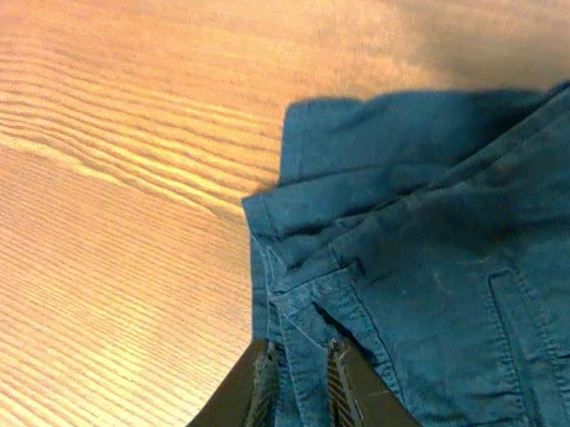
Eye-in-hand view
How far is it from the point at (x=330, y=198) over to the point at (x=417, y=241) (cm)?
6.2cm

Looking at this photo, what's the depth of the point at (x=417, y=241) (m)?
0.241m

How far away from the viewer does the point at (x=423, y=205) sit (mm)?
245mm

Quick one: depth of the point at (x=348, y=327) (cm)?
23.6cm

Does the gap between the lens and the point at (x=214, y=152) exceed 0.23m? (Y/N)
Y

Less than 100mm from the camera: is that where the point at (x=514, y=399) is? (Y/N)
N

